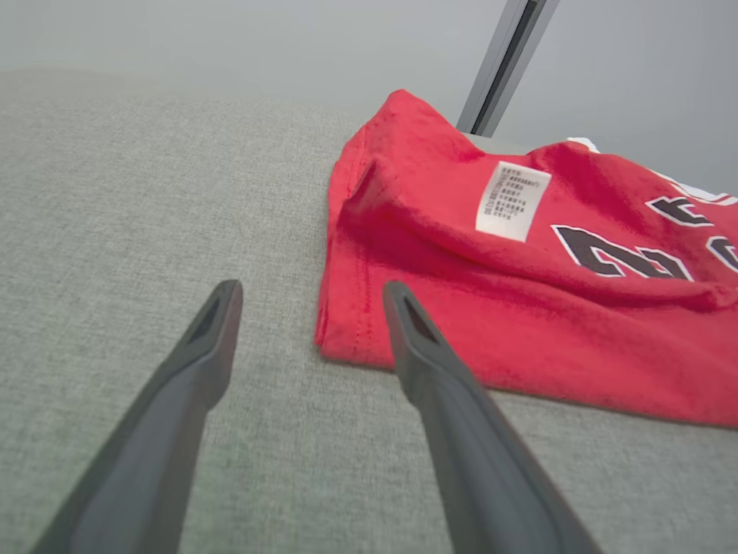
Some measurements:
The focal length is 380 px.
the depth at the spot at pixel (x=209, y=253)? (in cm)
16.9

Which of the two, the spot at pixel (x=304, y=293) or the spot at pixel (x=731, y=139), is further from the camera?
spot at pixel (x=731, y=139)

the spot at pixel (x=665, y=106) or the spot at pixel (x=702, y=325) nearer to camera
spot at pixel (x=702, y=325)

What is the distance between the camera and the spot at pixel (x=268, y=521)? (in cm)
10.7

Find the distance between the spot at pixel (x=181, y=267) and the camera. (in cm)
15.9

